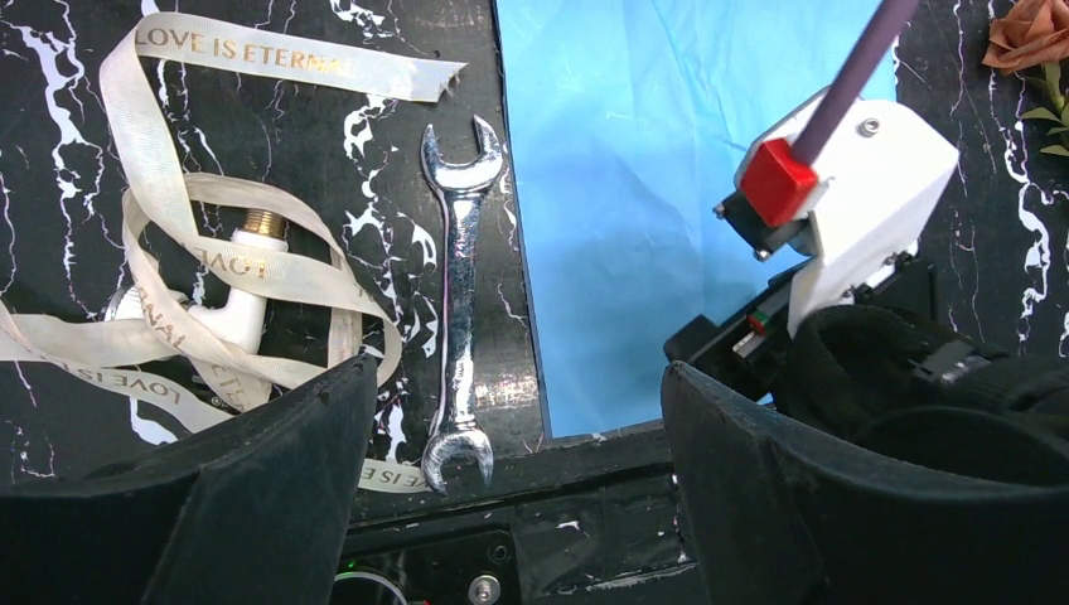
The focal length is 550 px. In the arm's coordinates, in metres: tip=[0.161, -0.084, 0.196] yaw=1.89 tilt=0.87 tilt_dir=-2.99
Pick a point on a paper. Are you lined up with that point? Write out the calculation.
Paper: at (651, 82)
Where the gripper would land, going straight down: (463, 332)
Error right in the picture ≈ 0.116 m
Error up in the picture ≈ 0.154 m
Picture right, in the arm's axes = (cos(yaw), sin(yaw)) = (cos(1.89), sin(1.89)) = (-0.314, 0.949)
Picture up, in the arm's axes = (-sin(yaw), cos(yaw)) = (-0.949, -0.314)
Move = error right × picture right + error up × picture up = 0.116 × (-0.314, 0.949) + 0.154 × (-0.949, -0.314) = (-0.183, 0.062) m
Target = tip + move = (0.161, -0.084) + (-0.183, 0.062) = (-0.022, -0.022) m
Length of the move = √((-0.183)² + 0.062²) = 0.193 m
Lined up (within 0.02 m)? 0.193 ≥ 0.02, so no
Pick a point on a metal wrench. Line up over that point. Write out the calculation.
Metal wrench: at (462, 182)
Where the gripper would land, going straight down: (463, 332)
Error right in the picture ≈ -0.001 m
Error up in the picture ≈ 0.088 m
Picture right, in the arm's axes = (cos(yaw), sin(yaw)) = (cos(1.89), sin(1.89)) = (-0.314, 0.949)
Picture up, in the arm's axes = (-sin(yaw), cos(yaw)) = (-0.949, -0.314)
Move = error right × picture right + error up × picture up = -0.001 × (-0.314, 0.949) + 0.088 × (-0.949, -0.314) = (-0.083, -0.029) m
Target = tip + move = (0.161, -0.084) + (-0.083, -0.029) = (0.078, -0.113) m
Length of the move = √((-0.083)² + (-0.029)²) = 0.088 m
Lined up already (within 0.02 m)? 0.088 ≥ 0.02, so no
